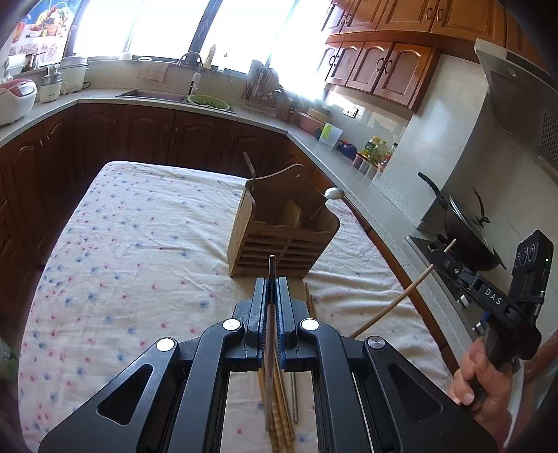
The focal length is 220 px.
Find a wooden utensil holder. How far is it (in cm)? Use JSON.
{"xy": [279, 240], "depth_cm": 31.1}
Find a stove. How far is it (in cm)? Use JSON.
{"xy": [446, 285], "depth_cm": 46.4}
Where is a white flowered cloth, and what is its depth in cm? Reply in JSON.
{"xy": [140, 251], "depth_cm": 30.3}
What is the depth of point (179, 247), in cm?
34.4
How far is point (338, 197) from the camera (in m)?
0.350
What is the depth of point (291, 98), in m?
1.503
